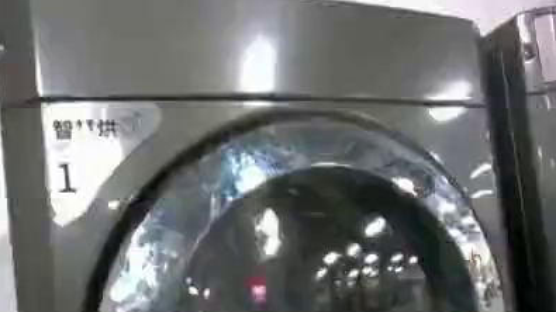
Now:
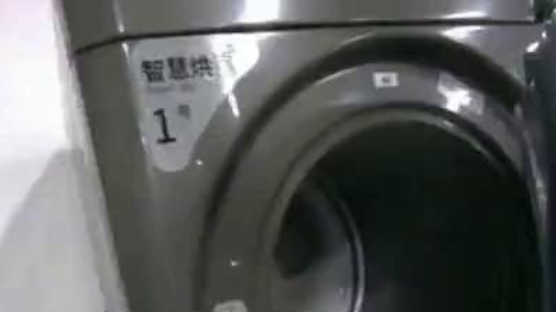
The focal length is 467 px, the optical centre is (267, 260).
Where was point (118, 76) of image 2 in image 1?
[34, 132]
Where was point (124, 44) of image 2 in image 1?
[41, 106]
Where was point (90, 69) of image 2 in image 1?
[11, 125]
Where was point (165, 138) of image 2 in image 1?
[66, 189]
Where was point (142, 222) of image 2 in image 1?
[40, 262]
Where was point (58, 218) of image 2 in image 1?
hidden
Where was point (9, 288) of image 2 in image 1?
out of view
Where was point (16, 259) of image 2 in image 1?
out of view
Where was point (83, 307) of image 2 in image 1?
out of view
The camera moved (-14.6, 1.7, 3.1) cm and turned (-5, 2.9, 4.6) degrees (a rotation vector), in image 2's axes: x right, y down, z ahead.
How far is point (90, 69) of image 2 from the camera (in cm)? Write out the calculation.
Match in image 1: (11, 125)
Lens distortion: small
With the camera's turn undone = (11, 125) rotated by (5, -2.9, -4.6) degrees = (-41, 98)
Disparity in x = -41 - 90 = -131 px
Pixels from centre = -41 - 267 = -308 px
Depth = (focal length * move right - pixels from centre * move ahead) / disparity = (467 * (-14.6) - (-308) * 3.1) / (-131) = (-6818.2 - (-954.8)) / (-131) = -5863.4 / (-131) = 44.8 cm
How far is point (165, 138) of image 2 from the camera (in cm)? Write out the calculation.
Match in image 1: (66, 189)
Lens distortion: small
With the camera's turn undone = (66, 189) rotated by (5, -2.9, -4.6) degrees = (27, 163)
Disparity in x = 27 - 165 = -138 px
Pixels from centre = 27 - 267 = -240 px
Depth = (focal length * move right - pixels from centre * move ahead) / disparity = (467 * (-14.6) - (-240) * 3.1) / (-138) = (-6818.2 - (-744)) / (-138) = -6074.2 / (-138) = 44.0 cm
